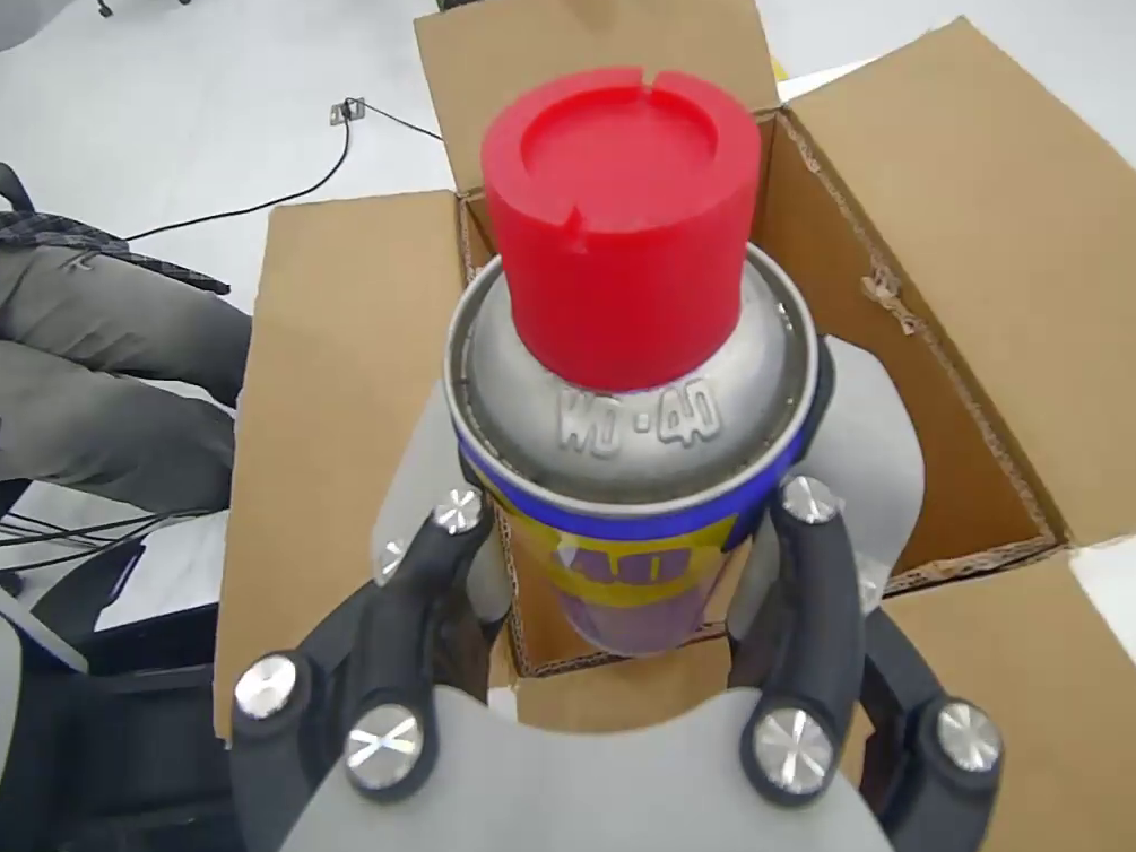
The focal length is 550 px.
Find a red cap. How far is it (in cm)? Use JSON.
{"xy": [622, 187], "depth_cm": 6.4}
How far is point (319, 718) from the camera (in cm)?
7.2
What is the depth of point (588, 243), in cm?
6.1
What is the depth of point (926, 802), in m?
0.062
